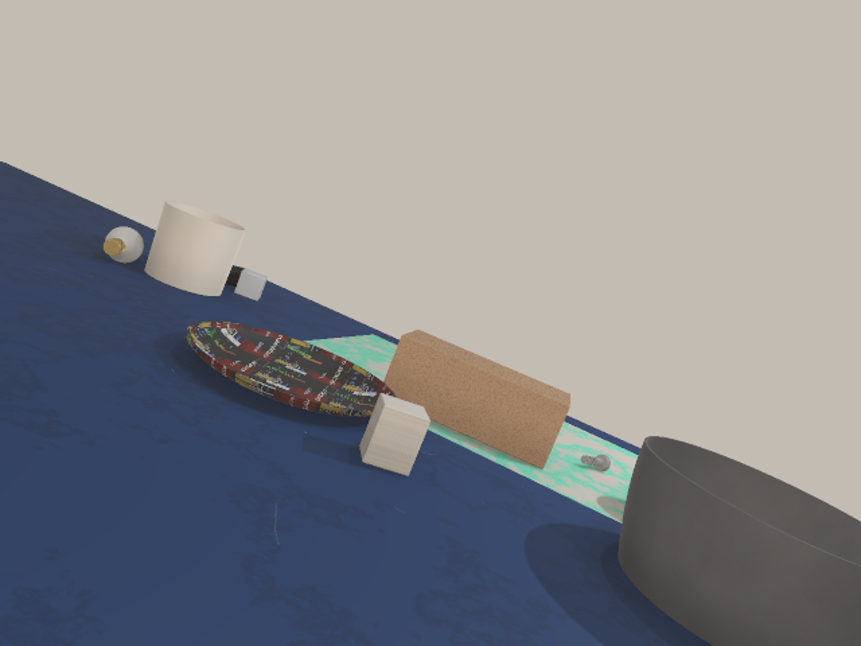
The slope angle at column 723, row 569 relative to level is 80°.
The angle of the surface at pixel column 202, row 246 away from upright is 2°.
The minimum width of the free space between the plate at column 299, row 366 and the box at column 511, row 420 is 7 millimeters.
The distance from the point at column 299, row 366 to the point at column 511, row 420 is 189 millimeters.
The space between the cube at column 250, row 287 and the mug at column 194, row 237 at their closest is 23 millimeters.
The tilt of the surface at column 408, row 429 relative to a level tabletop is 90°.
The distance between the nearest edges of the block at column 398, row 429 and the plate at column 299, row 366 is 24 millimeters.
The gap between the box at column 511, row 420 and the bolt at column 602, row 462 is 32 millimeters.
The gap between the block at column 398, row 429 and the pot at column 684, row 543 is 137 millimeters.
